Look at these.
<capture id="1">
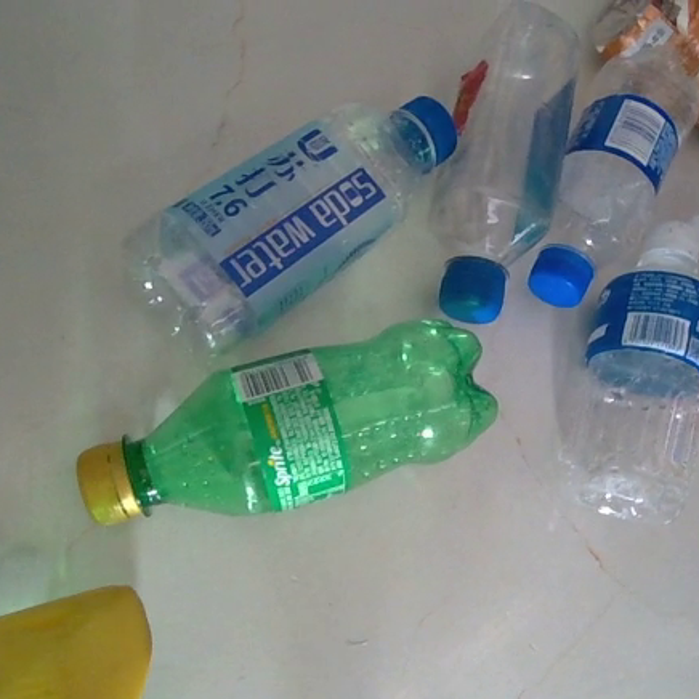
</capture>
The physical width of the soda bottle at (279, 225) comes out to 5.4 cm.
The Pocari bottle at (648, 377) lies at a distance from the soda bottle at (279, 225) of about 18.8 cm.
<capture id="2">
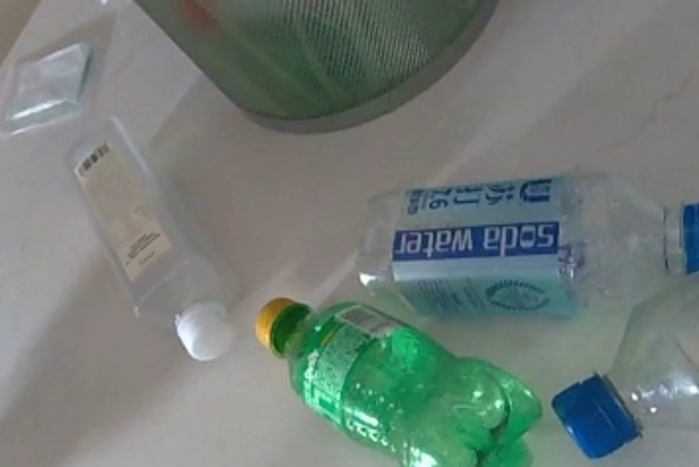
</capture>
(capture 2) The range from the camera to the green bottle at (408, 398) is 33.2 cm.
